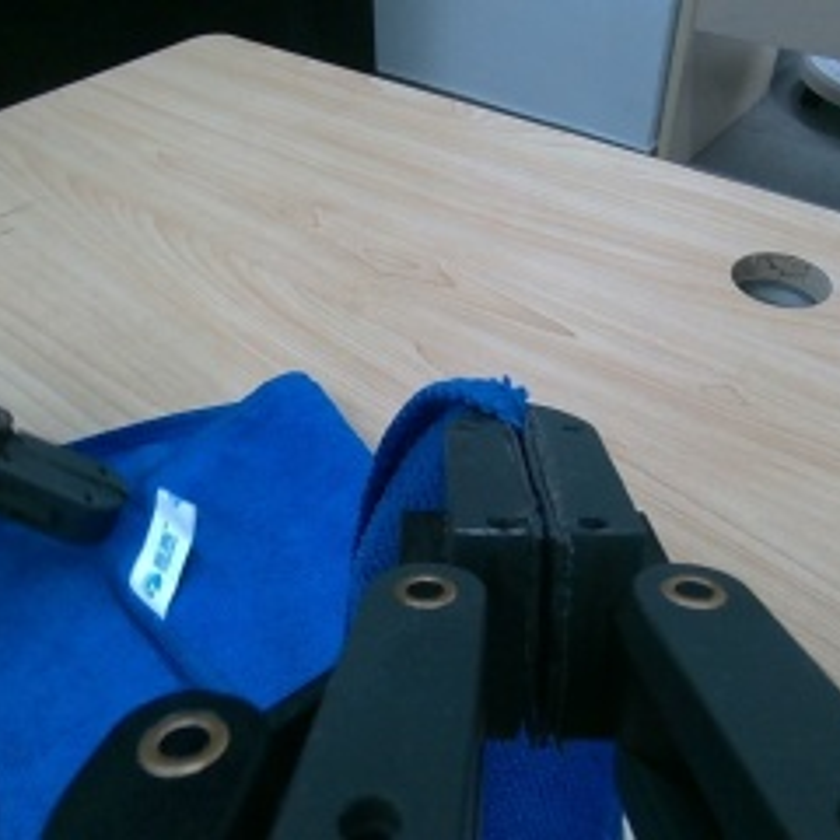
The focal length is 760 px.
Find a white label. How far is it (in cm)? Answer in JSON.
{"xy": [162, 558], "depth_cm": 26.7}
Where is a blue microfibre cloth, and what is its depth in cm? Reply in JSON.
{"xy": [54, 649], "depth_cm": 25.0}
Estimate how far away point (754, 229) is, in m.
0.427
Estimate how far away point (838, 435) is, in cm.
31.4
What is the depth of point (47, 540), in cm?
28.0
